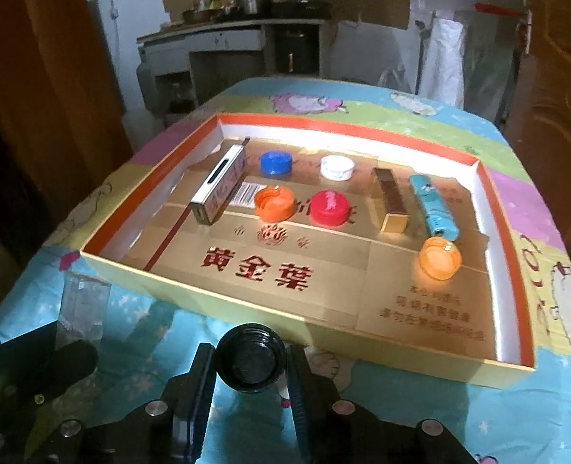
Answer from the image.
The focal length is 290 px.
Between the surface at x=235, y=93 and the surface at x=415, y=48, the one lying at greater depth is the surface at x=415, y=48.
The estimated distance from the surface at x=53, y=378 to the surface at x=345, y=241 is 0.19 m.
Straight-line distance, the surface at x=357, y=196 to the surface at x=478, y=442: 0.20 m.
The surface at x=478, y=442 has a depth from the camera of 0.11 m.
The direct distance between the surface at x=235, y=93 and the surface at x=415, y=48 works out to 1.78 m.
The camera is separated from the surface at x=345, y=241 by 0.21 m.
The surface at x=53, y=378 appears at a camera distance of 0.08 m.
